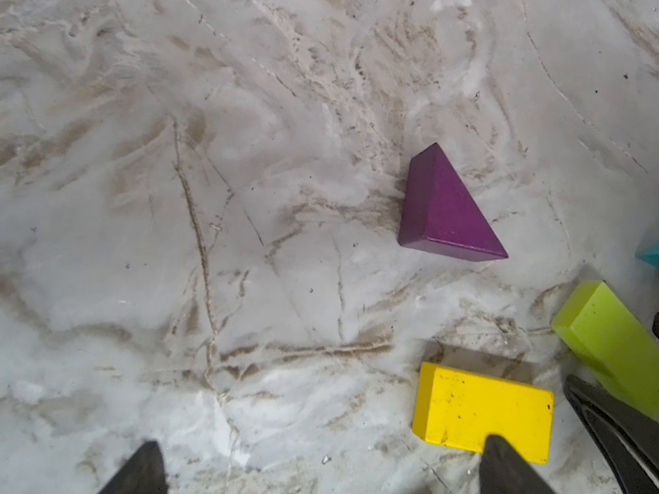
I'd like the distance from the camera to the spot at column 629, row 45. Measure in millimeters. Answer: Estimated at 257 millimeters.
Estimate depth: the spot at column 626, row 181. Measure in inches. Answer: Roughly 9.8 inches.
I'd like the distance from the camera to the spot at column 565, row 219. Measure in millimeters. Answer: Depth: 238 millimeters.
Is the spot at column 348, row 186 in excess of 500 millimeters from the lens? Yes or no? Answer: no
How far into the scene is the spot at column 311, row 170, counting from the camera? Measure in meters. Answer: 0.210 meters.
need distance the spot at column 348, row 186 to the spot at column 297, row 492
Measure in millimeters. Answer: I get 127 millimeters.
